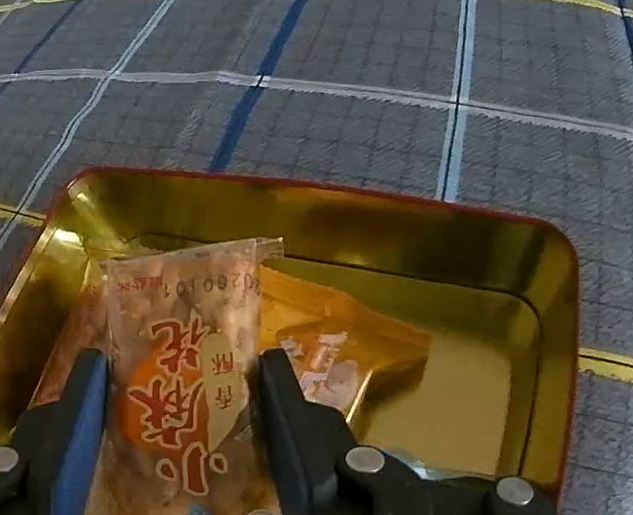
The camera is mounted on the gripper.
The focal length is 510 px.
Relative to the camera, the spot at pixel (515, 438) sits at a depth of 6.0 inches.
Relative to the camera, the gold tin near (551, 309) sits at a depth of 5.7 inches.
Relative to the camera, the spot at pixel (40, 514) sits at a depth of 2.5 inches.
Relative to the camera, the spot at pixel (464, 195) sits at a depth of 8.0 inches.
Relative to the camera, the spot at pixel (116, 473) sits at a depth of 3.9 inches.
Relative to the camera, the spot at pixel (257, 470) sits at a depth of 4.1 inches.
